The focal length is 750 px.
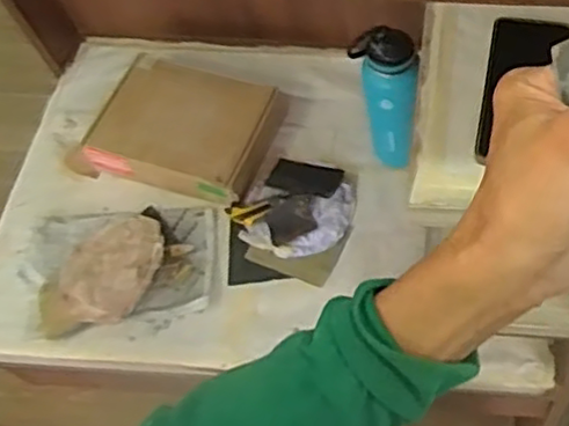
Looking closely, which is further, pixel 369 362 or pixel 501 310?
pixel 369 362

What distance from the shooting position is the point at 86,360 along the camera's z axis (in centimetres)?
126.4

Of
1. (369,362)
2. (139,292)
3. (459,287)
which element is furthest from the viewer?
(139,292)

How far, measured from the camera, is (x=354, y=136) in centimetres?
129.1

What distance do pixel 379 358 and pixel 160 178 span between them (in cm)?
97.1

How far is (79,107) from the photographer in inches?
56.53

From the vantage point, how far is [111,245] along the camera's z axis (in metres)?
1.29

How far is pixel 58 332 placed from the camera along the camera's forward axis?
4.103 feet

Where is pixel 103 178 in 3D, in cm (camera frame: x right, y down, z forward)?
(-28.5, -5.9, 131.3)

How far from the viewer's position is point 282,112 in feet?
4.36

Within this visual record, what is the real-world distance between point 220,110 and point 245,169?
10.5cm

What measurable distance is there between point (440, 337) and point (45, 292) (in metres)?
1.00

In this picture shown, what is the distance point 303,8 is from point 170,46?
0.27 meters

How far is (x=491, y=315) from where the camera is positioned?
0.32 m

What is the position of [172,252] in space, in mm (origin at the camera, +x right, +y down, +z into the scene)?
(-163, 59, 1219)

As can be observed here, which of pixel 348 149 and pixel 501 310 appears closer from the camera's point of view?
pixel 501 310

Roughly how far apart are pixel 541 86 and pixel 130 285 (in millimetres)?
974

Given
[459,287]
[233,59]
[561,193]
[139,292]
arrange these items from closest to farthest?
1. [561,193]
2. [459,287]
3. [139,292]
4. [233,59]

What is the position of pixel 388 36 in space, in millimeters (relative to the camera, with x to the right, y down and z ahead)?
(146, -248, 1030)

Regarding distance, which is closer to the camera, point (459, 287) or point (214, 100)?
point (459, 287)

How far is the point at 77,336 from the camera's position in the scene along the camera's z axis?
126.8 centimetres

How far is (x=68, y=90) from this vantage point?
4.745 feet

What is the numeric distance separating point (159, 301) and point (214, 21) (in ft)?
1.58
